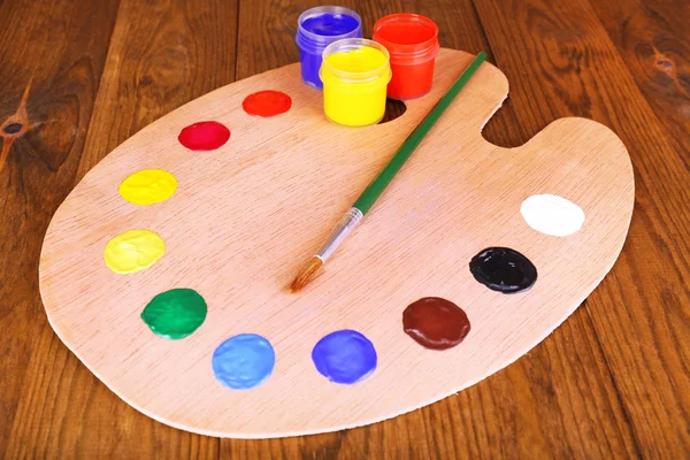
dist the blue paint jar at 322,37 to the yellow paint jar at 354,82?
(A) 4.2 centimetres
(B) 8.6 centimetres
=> (A)
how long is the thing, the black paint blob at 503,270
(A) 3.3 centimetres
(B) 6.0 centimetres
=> (A)
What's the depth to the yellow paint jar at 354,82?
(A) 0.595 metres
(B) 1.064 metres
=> (A)
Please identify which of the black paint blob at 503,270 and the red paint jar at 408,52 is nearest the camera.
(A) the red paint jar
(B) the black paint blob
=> (B)
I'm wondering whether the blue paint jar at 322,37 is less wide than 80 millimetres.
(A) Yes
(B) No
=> (A)
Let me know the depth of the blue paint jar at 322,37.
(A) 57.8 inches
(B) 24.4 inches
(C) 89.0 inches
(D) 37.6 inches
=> (B)
